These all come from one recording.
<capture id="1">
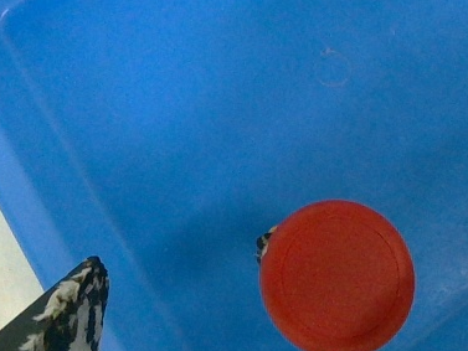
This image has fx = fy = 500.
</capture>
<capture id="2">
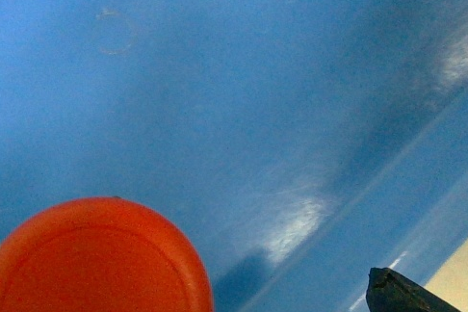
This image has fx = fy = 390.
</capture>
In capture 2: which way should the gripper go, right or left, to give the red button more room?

right

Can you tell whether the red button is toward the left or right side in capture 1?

right

